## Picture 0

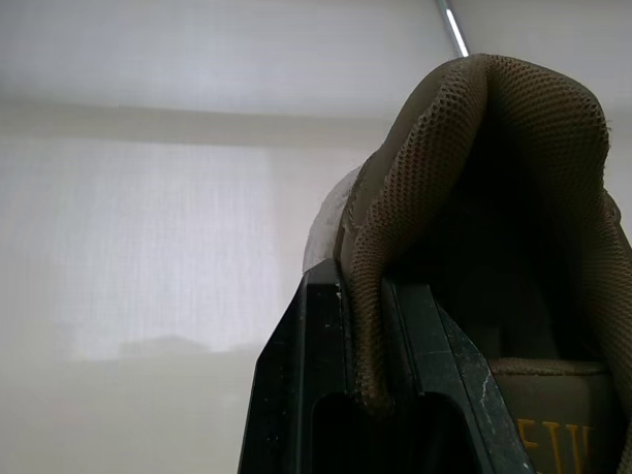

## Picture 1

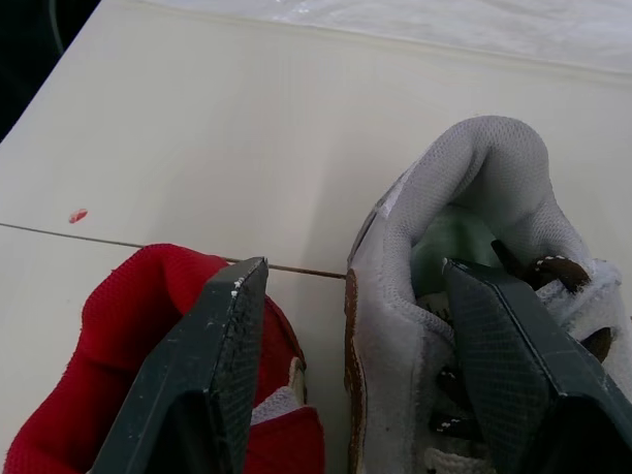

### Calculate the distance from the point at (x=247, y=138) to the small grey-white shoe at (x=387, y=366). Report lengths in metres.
0.138

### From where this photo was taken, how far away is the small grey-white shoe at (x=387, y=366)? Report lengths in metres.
0.086

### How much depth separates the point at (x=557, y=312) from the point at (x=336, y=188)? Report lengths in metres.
0.099

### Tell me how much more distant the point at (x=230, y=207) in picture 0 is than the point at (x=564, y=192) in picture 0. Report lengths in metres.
0.539

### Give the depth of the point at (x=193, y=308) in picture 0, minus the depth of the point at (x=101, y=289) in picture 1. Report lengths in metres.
0.449

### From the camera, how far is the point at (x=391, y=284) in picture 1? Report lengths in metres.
0.091

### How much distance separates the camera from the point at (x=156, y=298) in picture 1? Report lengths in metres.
0.091

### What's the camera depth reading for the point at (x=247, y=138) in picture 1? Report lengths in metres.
0.193

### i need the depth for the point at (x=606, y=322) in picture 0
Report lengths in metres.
0.084

